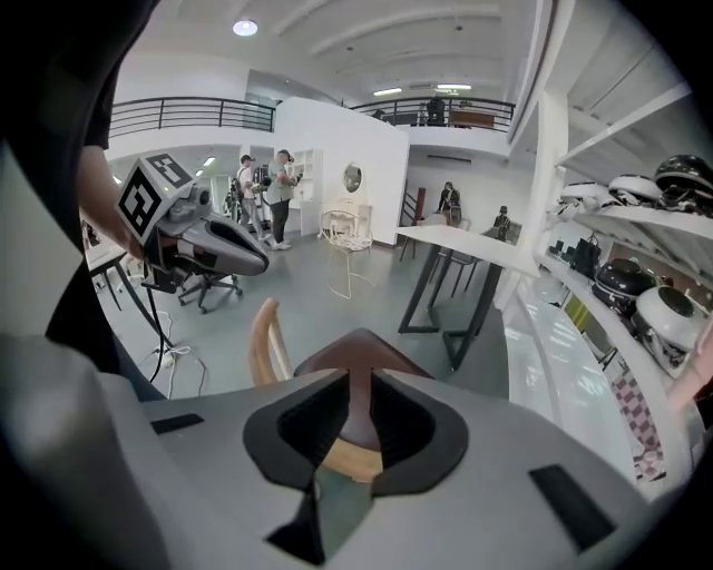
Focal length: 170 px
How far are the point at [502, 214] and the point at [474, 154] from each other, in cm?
~165.7 centimetres

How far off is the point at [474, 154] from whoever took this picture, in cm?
It's about 299.8 centimetres away.

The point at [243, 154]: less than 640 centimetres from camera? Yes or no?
yes

